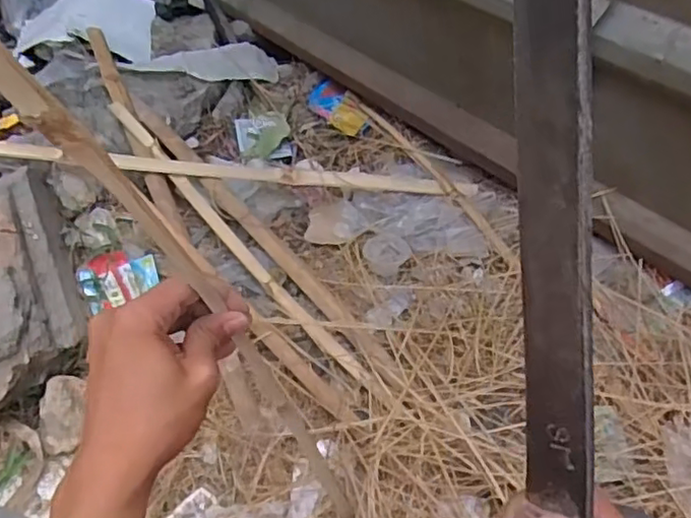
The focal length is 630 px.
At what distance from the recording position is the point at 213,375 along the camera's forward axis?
380 millimetres

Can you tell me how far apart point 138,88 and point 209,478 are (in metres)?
0.681

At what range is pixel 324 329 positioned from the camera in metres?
0.876

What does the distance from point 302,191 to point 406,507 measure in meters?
0.521

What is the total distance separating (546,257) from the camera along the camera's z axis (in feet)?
0.748

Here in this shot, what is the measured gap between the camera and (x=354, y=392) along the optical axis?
2.746 feet

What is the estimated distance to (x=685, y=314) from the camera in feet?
2.785

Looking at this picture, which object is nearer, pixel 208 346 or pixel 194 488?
pixel 208 346

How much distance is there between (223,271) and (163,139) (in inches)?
9.96

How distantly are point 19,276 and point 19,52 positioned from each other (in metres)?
0.611

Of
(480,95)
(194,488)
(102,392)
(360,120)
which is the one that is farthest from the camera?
(360,120)

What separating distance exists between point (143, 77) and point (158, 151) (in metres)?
0.212

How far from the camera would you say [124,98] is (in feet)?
3.485

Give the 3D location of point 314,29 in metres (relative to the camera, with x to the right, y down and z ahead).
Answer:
(-0.056, -0.415, 1.150)

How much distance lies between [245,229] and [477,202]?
1.180 feet

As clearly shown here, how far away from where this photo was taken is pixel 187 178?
3.241 ft

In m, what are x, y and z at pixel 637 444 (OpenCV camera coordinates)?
(0.351, 0.223, 0.761)

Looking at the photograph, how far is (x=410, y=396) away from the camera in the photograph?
2.572 ft

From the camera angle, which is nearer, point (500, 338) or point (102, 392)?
point (102, 392)

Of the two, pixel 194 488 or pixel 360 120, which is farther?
pixel 360 120

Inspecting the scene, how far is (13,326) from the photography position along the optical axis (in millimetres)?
753

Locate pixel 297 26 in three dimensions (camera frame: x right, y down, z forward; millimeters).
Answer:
(-89, -427, 1167)

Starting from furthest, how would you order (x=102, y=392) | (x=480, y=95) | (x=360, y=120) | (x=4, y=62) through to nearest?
(x=360, y=120) > (x=480, y=95) > (x=102, y=392) > (x=4, y=62)
